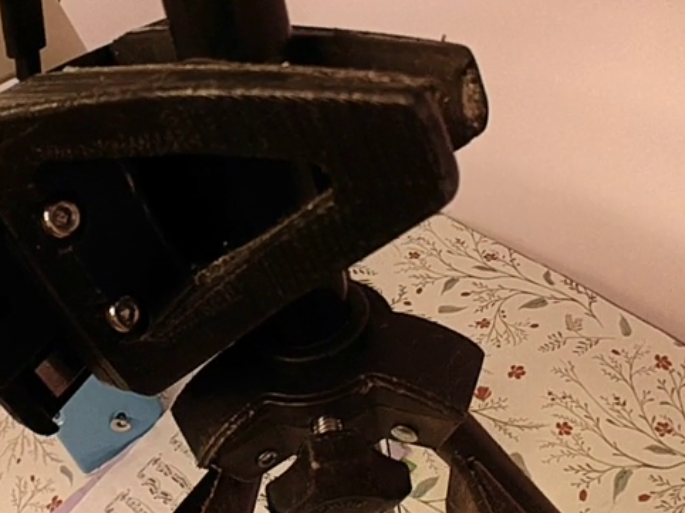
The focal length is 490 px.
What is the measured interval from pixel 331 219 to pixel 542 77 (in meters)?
0.437

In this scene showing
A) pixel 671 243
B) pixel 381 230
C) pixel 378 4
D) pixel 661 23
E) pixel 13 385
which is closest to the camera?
pixel 381 230

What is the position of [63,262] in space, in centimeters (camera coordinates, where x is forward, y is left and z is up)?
(7.5, 4.8, -0.1)

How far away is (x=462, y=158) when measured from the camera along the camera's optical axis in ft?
1.861

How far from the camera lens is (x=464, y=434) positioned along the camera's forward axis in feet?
0.319

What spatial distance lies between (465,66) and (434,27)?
0.491m

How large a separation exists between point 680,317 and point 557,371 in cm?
14.5

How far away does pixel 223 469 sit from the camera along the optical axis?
9.0cm

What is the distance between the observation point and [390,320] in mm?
103

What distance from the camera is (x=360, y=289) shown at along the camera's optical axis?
10.5 centimetres

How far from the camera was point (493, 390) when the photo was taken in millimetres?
409

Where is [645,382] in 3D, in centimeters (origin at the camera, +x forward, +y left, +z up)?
(37.0, -27.4, -11.6)

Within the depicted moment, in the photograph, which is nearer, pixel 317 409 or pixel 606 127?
pixel 317 409

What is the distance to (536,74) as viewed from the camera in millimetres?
421

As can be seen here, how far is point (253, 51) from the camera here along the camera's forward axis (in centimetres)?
6.6

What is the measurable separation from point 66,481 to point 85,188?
0.451 meters

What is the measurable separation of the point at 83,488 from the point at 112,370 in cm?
40.3

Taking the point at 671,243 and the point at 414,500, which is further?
the point at 671,243

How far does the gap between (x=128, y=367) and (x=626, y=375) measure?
43.1cm

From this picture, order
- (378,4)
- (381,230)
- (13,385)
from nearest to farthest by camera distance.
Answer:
(381,230) → (13,385) → (378,4)

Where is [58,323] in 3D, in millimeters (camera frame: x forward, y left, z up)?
(89, 59, -14)

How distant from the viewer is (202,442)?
0.092 metres
